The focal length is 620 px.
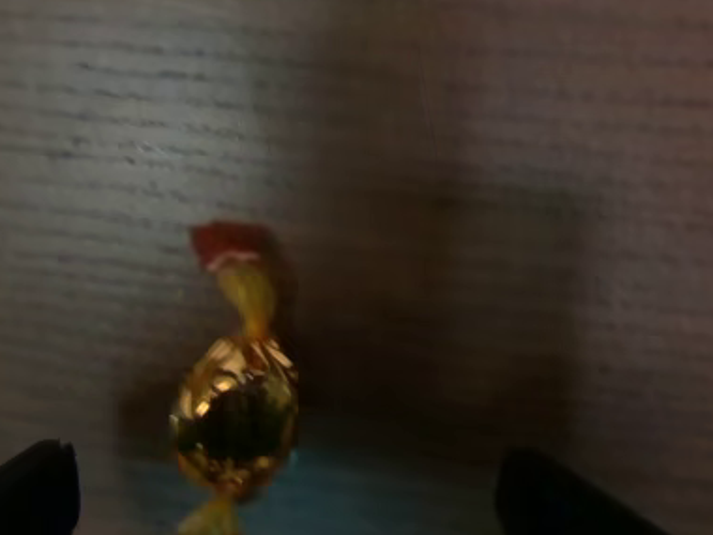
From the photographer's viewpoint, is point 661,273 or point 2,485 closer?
point 2,485

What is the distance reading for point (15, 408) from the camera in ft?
0.350

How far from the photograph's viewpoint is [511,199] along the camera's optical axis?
0.102m

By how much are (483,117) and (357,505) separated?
7.0 centimetres

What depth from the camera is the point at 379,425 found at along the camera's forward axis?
4.23 inches

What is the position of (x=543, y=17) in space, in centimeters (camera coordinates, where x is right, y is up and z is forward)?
(2.9, 3.9, 9.9)

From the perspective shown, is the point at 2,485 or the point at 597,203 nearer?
the point at 2,485

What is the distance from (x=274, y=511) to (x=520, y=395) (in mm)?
48

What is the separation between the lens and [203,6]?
0.097m

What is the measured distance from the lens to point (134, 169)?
10.0 centimetres

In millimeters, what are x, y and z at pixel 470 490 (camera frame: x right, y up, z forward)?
(20, -39, 111)

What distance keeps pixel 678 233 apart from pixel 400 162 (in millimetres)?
47

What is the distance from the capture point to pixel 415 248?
4.04 inches

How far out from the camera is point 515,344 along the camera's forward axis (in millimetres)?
106

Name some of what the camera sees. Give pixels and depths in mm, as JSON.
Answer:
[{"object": "gold-wrapped candy", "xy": [237, 413], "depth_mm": 93}]

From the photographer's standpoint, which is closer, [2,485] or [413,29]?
[2,485]

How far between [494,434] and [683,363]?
3.4 cm

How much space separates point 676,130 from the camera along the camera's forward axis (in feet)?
0.337
